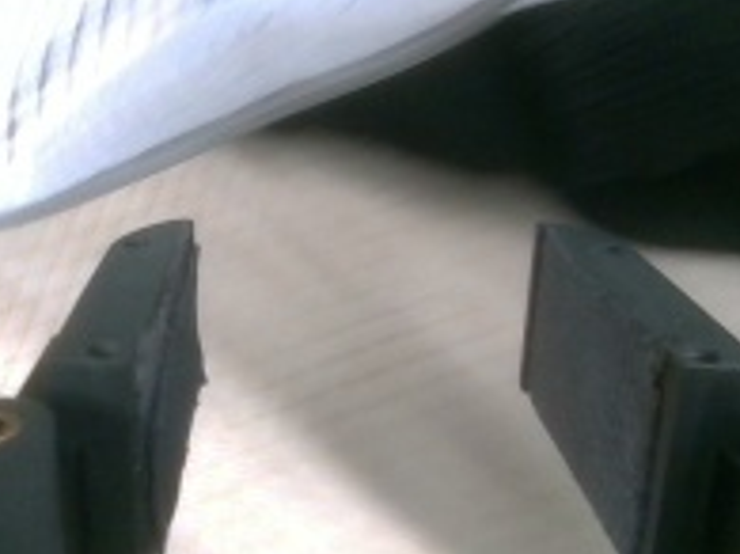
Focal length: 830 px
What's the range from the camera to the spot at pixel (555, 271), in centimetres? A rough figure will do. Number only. 10
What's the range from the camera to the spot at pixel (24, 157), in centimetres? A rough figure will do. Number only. 19
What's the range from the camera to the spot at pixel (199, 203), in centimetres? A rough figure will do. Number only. 19
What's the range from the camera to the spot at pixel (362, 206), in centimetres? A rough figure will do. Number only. 19
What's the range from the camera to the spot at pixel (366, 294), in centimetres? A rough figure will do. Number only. 19
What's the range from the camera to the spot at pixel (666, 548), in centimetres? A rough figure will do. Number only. 8
